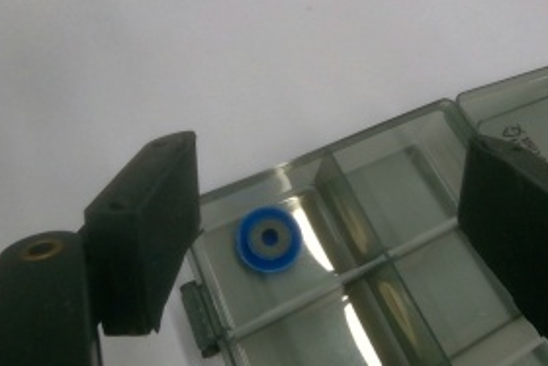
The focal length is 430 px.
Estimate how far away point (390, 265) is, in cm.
15.7
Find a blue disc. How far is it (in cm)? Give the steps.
Location: (269, 239)
Endpoints: (237, 239), (300, 239)
Span in the image = 300 - 237 = 63 px
Physical span ≈ 2.8 cm
Distance from the camera = focal length · physical span / span in the image = 430 · 2.8 / 63 = 19.1 cm
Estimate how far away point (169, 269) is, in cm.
7.9
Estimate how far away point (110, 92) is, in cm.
22.6
